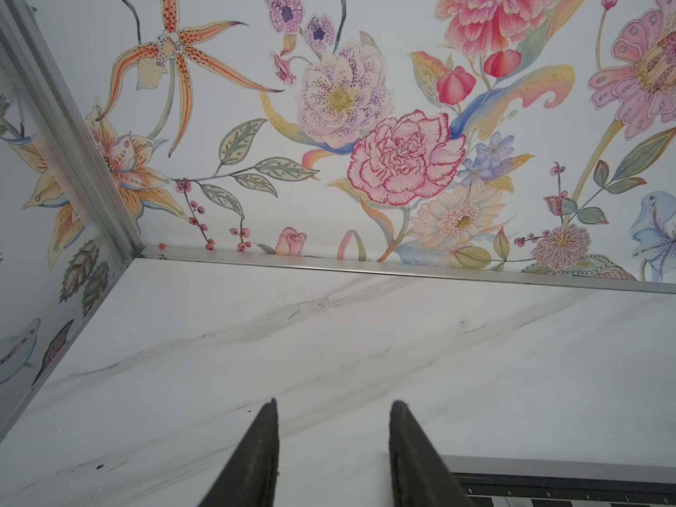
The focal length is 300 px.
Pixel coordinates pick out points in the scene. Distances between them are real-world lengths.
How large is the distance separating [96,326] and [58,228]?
136 millimetres

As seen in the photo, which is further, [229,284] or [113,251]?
[113,251]

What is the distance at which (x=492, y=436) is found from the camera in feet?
1.063

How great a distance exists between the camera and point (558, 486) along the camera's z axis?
0.911ft

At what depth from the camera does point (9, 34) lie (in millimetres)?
302

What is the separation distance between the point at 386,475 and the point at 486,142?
0.390 metres

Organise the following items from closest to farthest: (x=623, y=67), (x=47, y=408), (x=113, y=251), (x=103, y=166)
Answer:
1. (x=47, y=408)
2. (x=623, y=67)
3. (x=103, y=166)
4. (x=113, y=251)

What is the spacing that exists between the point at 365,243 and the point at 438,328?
6.78 inches

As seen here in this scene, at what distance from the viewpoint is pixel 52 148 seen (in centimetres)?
37.8

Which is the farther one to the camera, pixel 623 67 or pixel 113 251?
pixel 113 251

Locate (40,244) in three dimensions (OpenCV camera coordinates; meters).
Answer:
(-0.381, -0.011, 0.378)

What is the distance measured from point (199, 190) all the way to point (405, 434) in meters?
0.462

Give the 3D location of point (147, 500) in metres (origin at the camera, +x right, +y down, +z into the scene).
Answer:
(-0.173, 0.209, 0.271)

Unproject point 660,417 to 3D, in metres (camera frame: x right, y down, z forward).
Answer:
(0.368, 0.175, 0.348)

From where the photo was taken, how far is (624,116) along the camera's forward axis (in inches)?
14.91

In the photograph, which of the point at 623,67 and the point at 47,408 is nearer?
the point at 47,408

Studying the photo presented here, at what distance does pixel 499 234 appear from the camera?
49.1 centimetres

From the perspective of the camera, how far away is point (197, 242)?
0.518 m

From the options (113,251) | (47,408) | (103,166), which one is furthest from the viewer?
(113,251)

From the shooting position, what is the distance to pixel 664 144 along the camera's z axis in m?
0.399

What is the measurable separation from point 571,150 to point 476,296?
0.225 meters

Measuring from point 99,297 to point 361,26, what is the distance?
0.530 m

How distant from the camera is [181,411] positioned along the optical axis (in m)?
0.323
